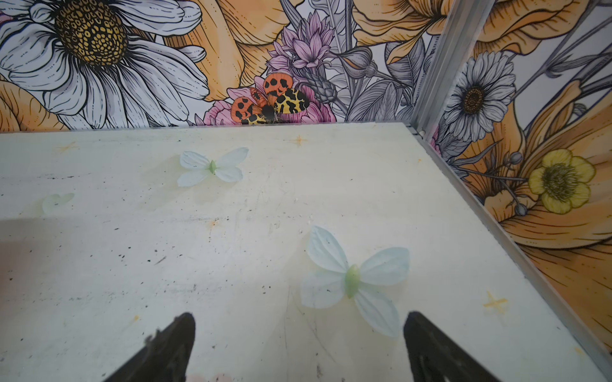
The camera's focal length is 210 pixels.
The distance between the camera and the surface at (260, 261) comes out to 21.1cm.
In camera coordinates, the surface at (69, 215) has a depth of 25.0cm.
From the lens, the surface at (242, 267) is about 20.6cm away.
The segment joining the surface at (260, 261) and the surface at (312, 223) has a length of 6.9cm.
The surface at (338, 304) and the surface at (69, 215) sit about 31.8cm from each other.
